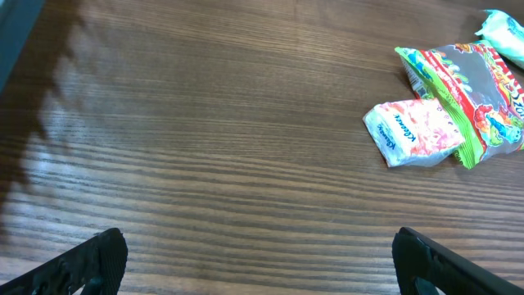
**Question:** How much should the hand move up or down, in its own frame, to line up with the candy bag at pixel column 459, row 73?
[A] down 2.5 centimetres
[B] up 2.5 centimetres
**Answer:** [B] up 2.5 centimetres

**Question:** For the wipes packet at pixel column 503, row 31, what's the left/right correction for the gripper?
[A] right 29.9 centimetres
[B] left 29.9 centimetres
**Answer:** [A] right 29.9 centimetres

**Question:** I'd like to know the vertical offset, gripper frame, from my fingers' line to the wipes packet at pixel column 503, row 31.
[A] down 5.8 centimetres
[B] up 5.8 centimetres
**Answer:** [B] up 5.8 centimetres

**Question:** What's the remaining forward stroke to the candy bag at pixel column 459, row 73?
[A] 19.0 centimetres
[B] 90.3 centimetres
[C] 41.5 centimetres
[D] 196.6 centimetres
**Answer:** [A] 19.0 centimetres

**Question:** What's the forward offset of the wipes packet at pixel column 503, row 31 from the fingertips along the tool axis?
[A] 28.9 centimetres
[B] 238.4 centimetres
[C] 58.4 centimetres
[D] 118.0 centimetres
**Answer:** [A] 28.9 centimetres

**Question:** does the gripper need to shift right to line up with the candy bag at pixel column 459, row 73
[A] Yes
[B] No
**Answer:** [A] Yes

